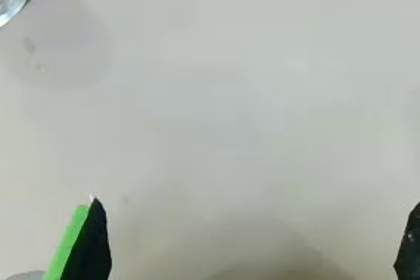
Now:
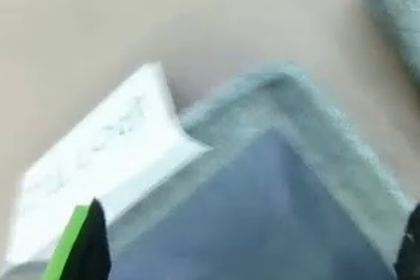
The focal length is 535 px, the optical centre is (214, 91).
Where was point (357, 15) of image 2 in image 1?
out of view
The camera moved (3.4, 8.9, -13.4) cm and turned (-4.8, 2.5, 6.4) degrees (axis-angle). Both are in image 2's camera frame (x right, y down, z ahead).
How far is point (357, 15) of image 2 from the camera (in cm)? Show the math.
Match in image 1: out of view, so can't triangulate
Depth by eye ≈ 36.2 cm
